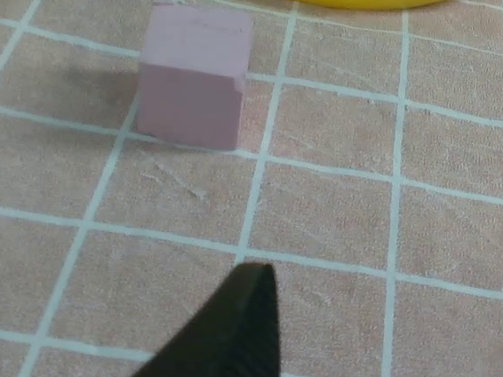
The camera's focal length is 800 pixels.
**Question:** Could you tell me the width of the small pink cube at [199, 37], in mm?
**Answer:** 34 mm.

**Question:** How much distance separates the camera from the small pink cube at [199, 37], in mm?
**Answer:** 272 mm.

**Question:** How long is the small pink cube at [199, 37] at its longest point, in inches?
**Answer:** 1.9 in.

